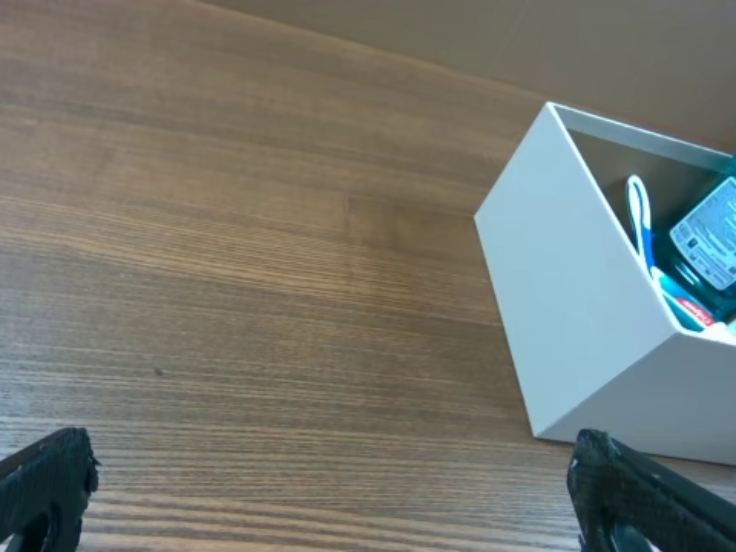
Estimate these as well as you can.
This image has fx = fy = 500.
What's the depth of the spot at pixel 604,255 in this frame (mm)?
approximately 247 mm
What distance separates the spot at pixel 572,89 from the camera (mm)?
approximately 631 mm
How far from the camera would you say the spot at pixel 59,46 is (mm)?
approximately 378 mm
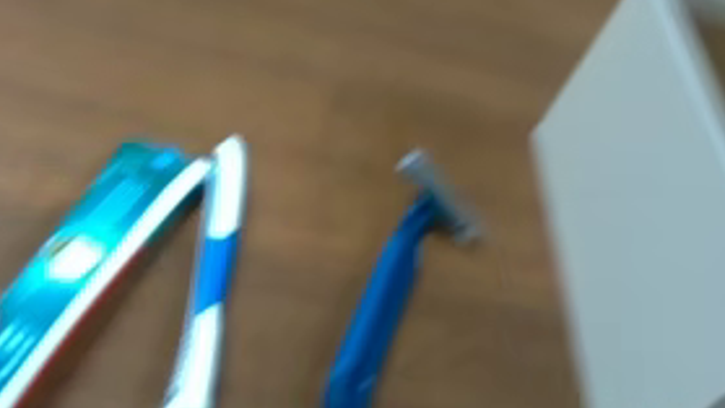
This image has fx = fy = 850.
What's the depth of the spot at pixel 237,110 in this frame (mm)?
approximately 347 mm
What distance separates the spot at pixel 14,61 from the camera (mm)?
approximately 323 mm
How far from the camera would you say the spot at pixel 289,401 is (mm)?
approximately 267 mm
